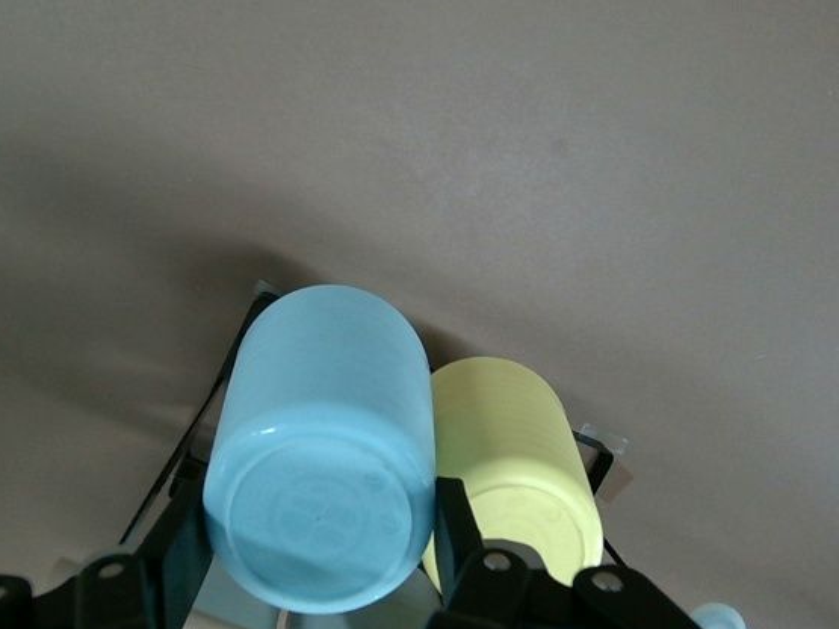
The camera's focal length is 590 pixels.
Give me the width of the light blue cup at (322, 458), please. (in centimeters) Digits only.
5.6

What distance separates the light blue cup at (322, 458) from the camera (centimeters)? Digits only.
14.5

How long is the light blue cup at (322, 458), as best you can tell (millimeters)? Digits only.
106

